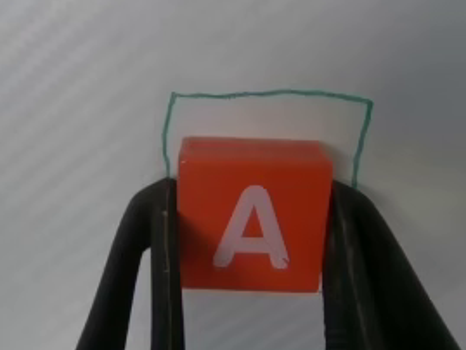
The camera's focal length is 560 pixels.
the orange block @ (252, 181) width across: 29 millimetres
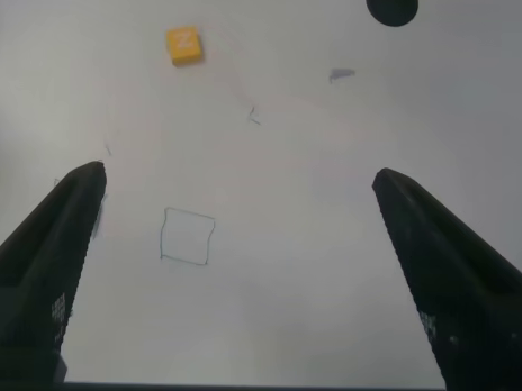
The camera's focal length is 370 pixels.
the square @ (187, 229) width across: 47 millimetres
